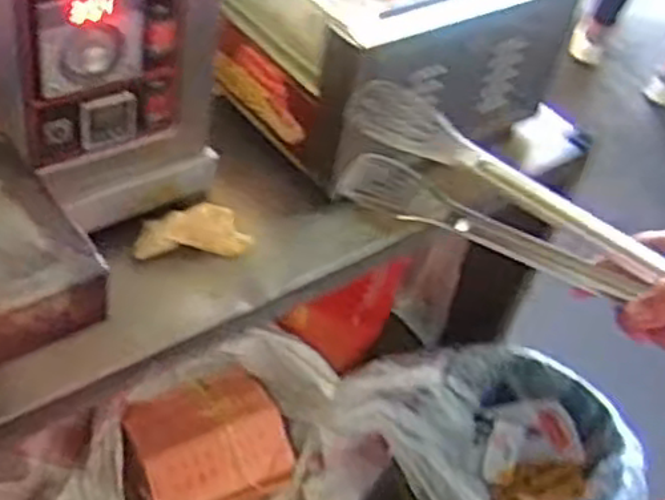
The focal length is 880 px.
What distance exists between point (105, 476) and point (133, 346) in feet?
1.422

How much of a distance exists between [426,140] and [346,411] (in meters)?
0.604

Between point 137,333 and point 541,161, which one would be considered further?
point 541,161

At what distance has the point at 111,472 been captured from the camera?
1183 mm

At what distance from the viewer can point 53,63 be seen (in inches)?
28.21

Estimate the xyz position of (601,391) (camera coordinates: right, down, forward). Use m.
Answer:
(0.388, 0.204, 1.301)

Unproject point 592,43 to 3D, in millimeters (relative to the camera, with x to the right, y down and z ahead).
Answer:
(792, -632, 2716)

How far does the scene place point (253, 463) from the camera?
1.238 m

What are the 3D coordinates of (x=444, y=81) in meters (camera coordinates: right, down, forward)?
(0.122, -0.183, 0.960)

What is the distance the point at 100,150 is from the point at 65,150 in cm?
3.5

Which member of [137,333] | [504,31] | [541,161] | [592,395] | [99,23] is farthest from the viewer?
[592,395]

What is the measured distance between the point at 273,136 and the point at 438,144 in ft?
1.590

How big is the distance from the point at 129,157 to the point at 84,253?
0.997 feet

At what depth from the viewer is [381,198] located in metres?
0.629

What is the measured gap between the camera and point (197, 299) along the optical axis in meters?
0.867

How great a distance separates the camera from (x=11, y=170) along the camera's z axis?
0.596 meters

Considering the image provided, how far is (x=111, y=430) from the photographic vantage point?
1.206m

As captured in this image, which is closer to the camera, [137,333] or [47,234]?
[47,234]

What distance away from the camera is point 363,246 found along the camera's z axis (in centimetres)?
93.3

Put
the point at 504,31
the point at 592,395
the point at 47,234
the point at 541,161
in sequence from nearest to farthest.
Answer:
the point at 47,234 → the point at 504,31 → the point at 541,161 → the point at 592,395

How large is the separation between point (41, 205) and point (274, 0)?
44.4 centimetres

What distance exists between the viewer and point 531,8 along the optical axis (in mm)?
962

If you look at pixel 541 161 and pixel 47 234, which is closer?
pixel 47 234
